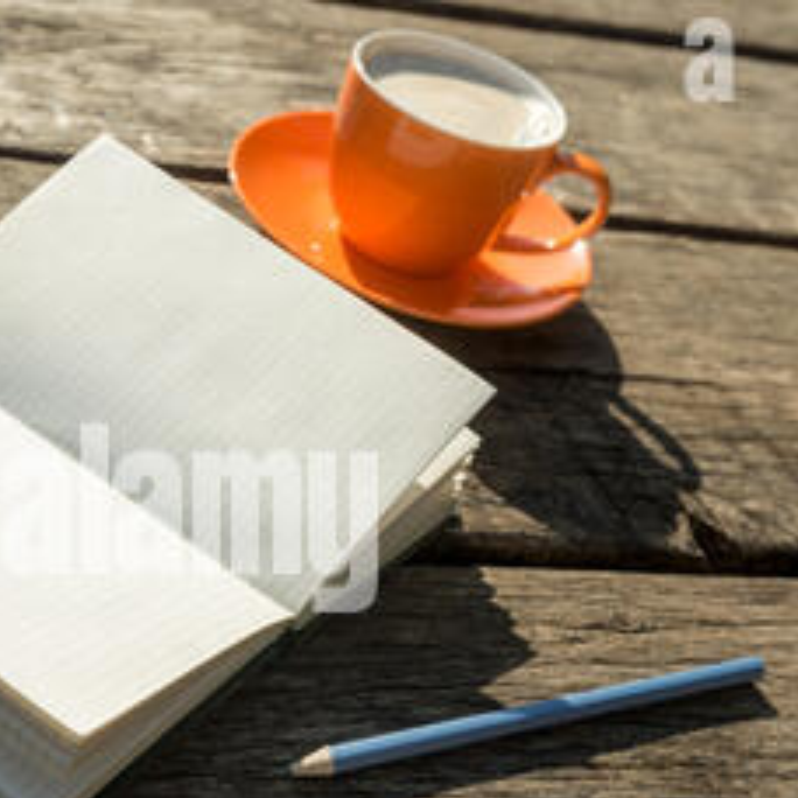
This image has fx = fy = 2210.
The width across the orange coffee cup at column 446, row 152 works out to 9.4cm.
The physical length of the orange saucer at column 320, row 243 comes to roughly 15.8cm.
The blue pencil at column 523, row 719 is approximately 0.8cm in width.
